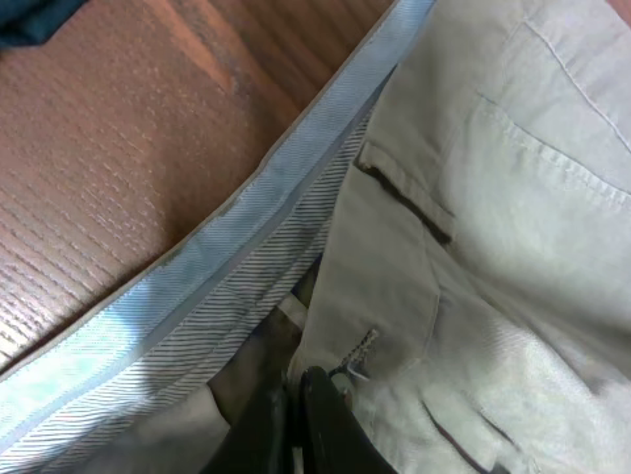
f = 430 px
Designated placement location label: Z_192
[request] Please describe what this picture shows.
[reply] A dark gripper reaches toward khaki fabric with stitched seams, beside a light blue and striped fabric edge, on a brown wood-like surface.
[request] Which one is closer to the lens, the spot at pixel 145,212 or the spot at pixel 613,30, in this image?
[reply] the spot at pixel 145,212
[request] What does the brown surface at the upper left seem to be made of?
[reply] It appears to be wood.
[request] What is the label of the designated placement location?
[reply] Z_192
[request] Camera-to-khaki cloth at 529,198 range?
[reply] 21 cm
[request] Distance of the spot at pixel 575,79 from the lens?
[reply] 22 cm
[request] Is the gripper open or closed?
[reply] It appears closed.
